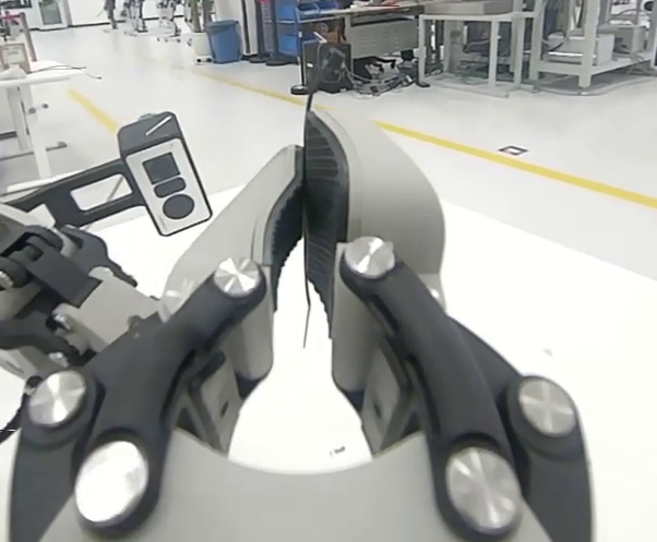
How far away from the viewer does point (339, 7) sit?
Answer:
13.4 ft
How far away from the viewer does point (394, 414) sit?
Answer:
0.3 ft
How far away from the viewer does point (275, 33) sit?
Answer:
14.7 ft
